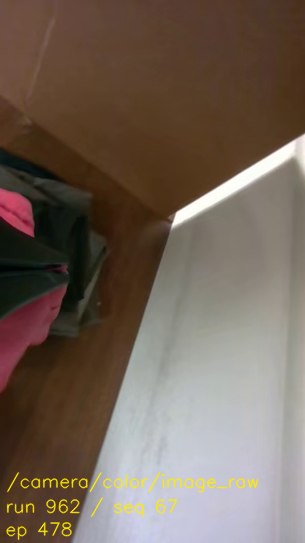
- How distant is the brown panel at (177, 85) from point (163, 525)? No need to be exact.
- 653 mm
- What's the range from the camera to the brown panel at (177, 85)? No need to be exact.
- 467 mm
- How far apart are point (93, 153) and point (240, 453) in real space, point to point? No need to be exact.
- 637 mm
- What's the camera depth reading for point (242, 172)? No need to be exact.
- 580 mm
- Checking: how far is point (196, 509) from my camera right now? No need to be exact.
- 323 mm
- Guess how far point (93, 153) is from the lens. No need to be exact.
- 647 mm
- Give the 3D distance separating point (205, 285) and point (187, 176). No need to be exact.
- 263 mm
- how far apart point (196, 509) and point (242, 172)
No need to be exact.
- 572 mm
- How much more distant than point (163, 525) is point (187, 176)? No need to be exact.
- 282 mm
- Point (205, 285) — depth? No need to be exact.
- 528 mm
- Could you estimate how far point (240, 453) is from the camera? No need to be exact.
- 317 mm
